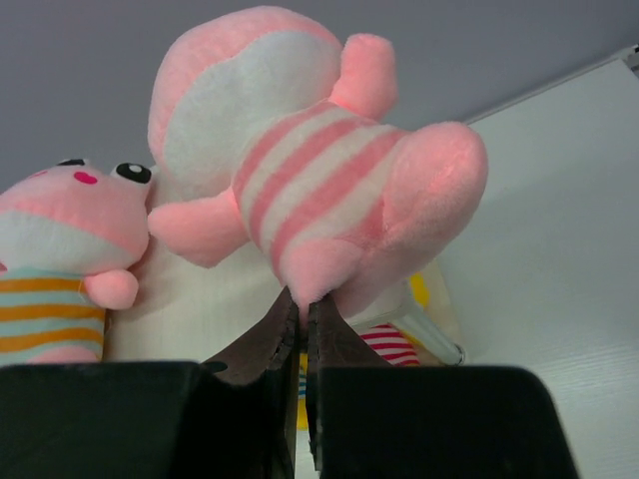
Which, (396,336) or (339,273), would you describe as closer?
(339,273)

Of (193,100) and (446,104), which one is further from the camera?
(446,104)

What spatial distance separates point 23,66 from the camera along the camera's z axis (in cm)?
43.6

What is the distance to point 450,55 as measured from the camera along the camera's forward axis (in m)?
0.530

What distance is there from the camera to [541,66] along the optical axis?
0.574m

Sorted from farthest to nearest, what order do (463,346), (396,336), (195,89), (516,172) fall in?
(516,172), (463,346), (396,336), (195,89)

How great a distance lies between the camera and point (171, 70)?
0.518ft

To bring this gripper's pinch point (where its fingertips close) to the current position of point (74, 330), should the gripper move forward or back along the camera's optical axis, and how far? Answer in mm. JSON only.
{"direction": "forward", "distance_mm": 103}

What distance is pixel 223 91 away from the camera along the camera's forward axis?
0.506ft

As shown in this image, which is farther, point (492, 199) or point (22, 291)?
point (492, 199)

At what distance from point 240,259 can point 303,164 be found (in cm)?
14.1

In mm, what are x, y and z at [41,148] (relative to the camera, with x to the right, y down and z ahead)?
(-385, -129, 536)

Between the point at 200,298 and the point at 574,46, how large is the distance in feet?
2.005

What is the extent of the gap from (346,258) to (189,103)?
89 mm

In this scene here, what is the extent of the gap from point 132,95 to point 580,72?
64.1 cm

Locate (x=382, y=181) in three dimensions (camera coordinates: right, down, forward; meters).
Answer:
(0.021, -0.021, 0.136)

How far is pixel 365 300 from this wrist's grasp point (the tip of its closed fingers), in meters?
0.022

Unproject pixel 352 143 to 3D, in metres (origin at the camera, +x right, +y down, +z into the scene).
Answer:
(0.011, -0.036, 0.142)

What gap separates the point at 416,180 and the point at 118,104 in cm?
49.8

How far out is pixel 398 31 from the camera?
485mm

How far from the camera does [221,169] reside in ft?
0.535

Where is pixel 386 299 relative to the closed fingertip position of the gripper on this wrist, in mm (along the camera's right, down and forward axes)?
(40, 12, 62)

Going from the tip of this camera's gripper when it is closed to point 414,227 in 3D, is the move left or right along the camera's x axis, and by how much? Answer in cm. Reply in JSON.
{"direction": "right", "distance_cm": 3.6}

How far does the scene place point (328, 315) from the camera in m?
0.107

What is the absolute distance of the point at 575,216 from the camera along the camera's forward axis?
0.514 metres

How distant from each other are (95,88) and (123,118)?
0.171 feet

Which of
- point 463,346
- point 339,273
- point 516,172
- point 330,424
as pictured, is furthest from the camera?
point 516,172
